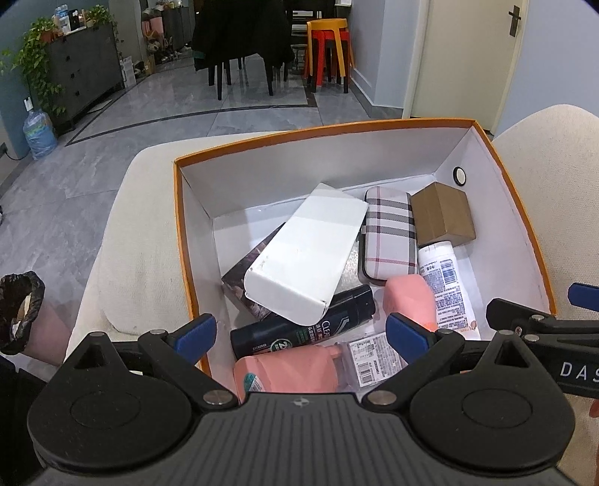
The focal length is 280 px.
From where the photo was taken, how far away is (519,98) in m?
0.49

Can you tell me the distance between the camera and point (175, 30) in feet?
10.09

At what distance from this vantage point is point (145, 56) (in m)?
2.60

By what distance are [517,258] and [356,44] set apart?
1962 mm

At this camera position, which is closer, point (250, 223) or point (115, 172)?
point (250, 223)

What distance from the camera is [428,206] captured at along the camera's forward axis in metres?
0.28

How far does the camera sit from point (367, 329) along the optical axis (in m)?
0.25

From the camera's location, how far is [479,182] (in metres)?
0.27

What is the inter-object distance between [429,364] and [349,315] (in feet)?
0.56

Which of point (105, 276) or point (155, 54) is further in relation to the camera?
point (155, 54)

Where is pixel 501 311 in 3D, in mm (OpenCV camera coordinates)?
(121, 38, 135)

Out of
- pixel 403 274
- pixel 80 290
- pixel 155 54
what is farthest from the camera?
pixel 155 54

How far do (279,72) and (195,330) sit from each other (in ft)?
8.10

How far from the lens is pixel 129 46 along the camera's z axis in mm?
2205

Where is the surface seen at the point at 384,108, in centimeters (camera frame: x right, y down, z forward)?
(51.3, -87.6, 153.2)

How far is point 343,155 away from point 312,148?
36mm

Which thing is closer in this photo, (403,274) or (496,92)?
(403,274)

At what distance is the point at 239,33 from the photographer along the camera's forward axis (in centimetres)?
131.2

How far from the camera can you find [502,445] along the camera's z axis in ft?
0.12

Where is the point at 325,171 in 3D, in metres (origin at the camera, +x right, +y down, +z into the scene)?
(0.024, -0.079, 0.278)

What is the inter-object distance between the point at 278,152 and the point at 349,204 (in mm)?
92

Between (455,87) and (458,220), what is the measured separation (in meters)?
1.66

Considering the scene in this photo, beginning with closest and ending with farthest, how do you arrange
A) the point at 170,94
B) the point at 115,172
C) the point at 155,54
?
the point at 115,172 → the point at 170,94 → the point at 155,54
